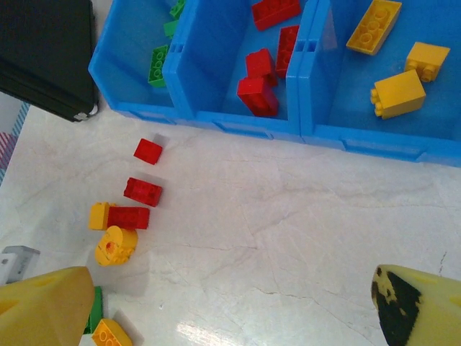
### Give me the range from the camera to the orange lego at pixel (426, 58).
A: 11 inches B: 3 inches C: 4 inches D: 7 inches
A

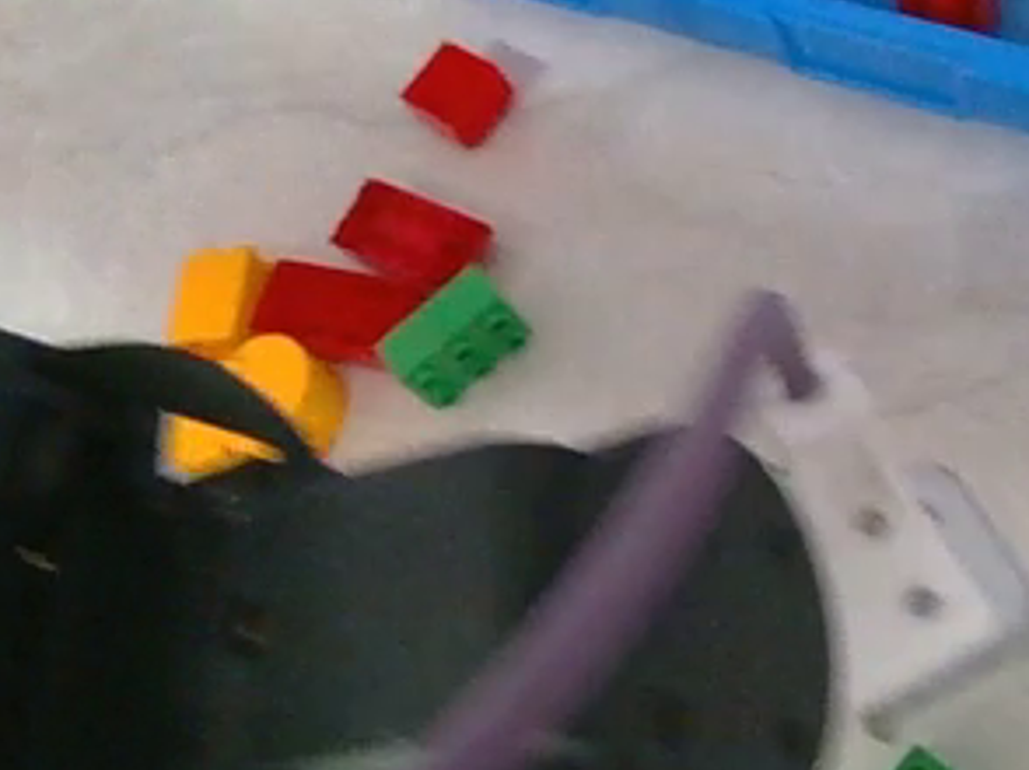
### Give me the range from the camera to the green brick at pixel (467, 323).
A: 13 inches B: 19 inches
B

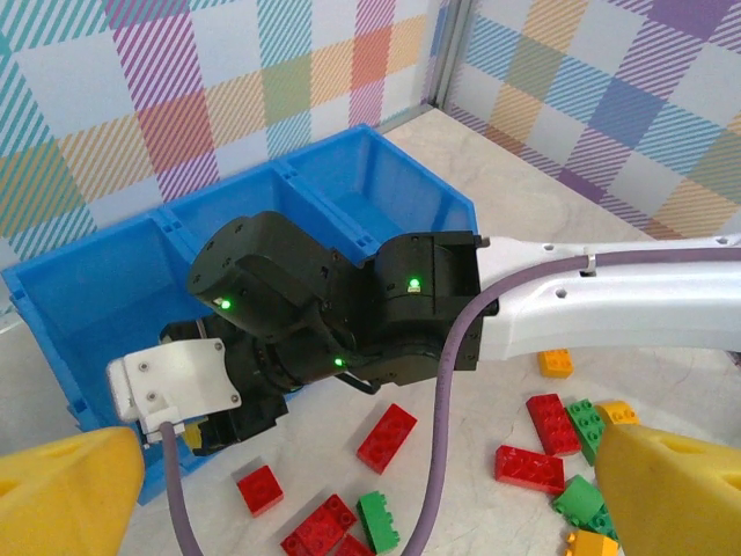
### Give me the range from the camera to the binned red lego at pixel (384, 440).
A: 38 inches B: 18 inches
B

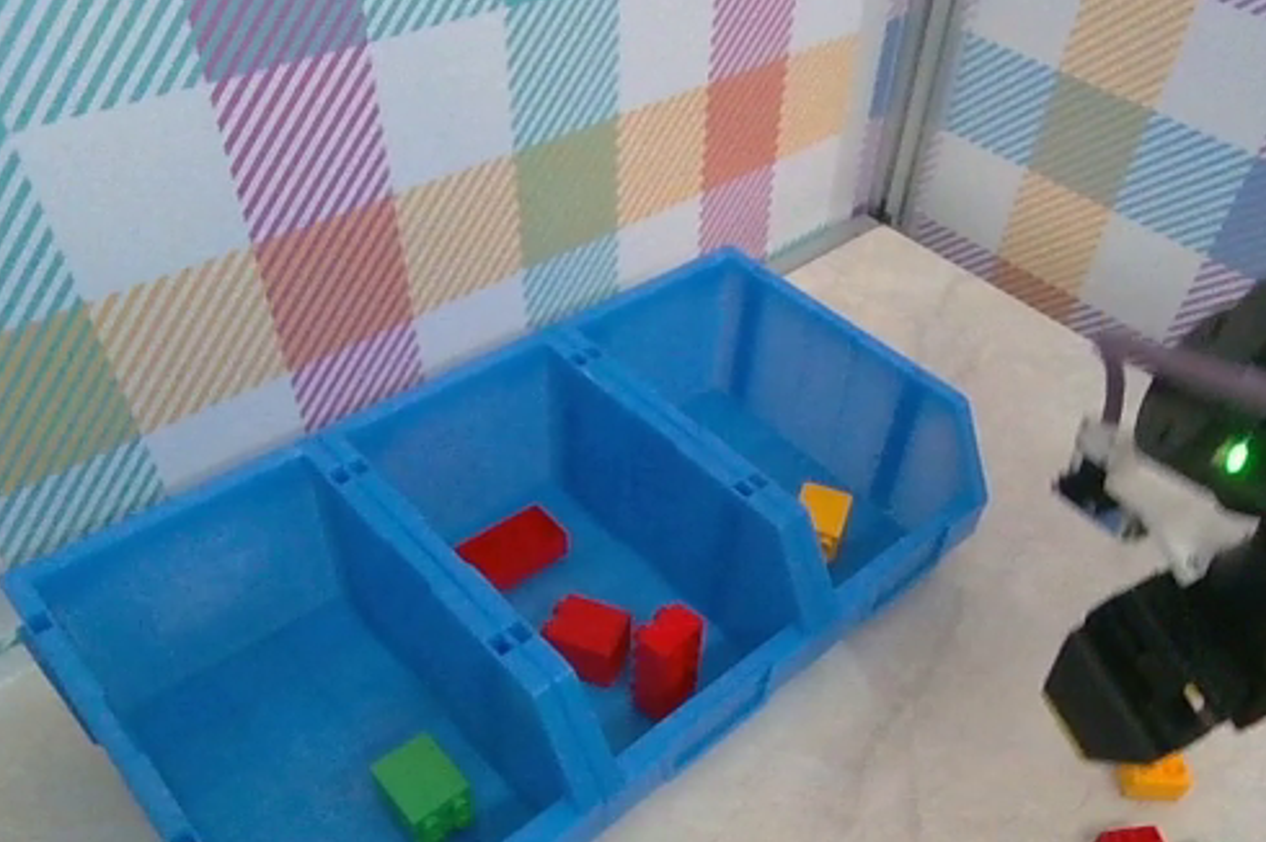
### Give me the range from the camera to the green lego at pixel (430, 799).
A: 34 inches B: 10 inches C: 19 inches D: 63 inches
C

